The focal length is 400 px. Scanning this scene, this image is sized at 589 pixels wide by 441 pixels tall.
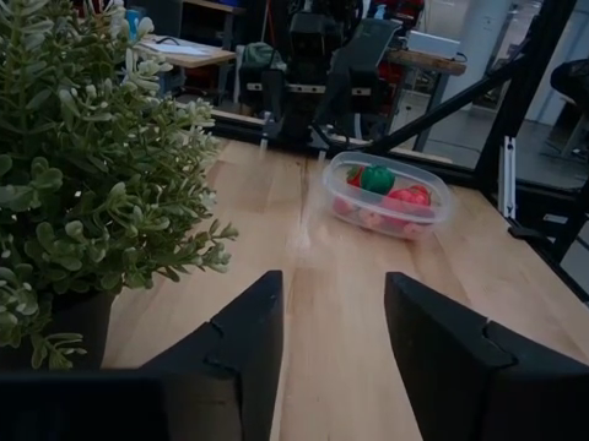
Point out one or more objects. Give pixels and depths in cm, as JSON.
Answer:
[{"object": "tupperware", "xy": [384, 196], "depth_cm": 50.4}]

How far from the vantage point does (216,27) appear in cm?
440.0

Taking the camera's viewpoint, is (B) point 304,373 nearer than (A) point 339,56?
Yes

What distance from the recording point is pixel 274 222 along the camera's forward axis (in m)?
0.472

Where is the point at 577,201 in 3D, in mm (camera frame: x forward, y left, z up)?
(767, -555, 37)

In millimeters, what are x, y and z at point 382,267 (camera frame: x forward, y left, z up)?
(433, -96, -52)

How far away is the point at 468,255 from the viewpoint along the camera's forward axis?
50.0 centimetres

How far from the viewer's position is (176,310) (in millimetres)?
318

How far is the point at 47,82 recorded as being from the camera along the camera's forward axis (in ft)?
0.486

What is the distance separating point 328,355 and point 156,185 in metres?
0.197

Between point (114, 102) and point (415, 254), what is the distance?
0.391m

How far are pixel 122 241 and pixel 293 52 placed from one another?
1.440ft

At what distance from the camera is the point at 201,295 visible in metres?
0.338

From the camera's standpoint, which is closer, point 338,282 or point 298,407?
point 298,407

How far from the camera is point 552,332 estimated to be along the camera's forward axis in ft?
1.276

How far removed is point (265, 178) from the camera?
23.04 inches

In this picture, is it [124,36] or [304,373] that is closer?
[124,36]

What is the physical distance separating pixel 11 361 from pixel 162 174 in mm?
109
